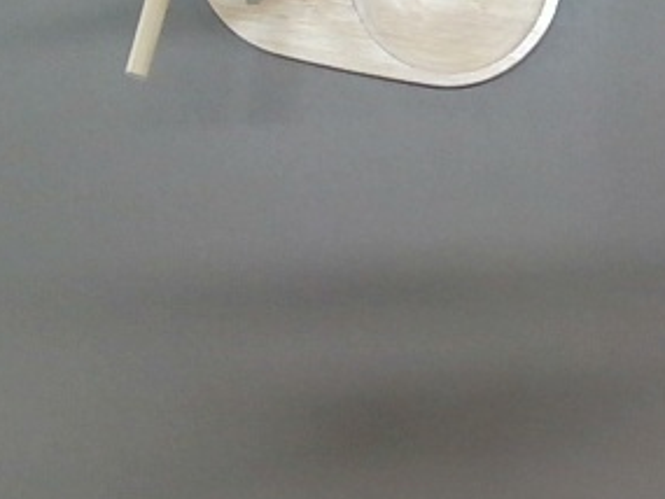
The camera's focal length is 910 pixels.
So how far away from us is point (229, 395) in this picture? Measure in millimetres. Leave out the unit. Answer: 596
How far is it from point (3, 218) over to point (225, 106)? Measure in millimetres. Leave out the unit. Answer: 155
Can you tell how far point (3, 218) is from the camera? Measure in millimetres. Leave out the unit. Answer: 594
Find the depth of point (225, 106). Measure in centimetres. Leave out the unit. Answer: 56.5
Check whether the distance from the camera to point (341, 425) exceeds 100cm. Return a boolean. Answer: False
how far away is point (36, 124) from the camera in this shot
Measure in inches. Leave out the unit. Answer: 22.9
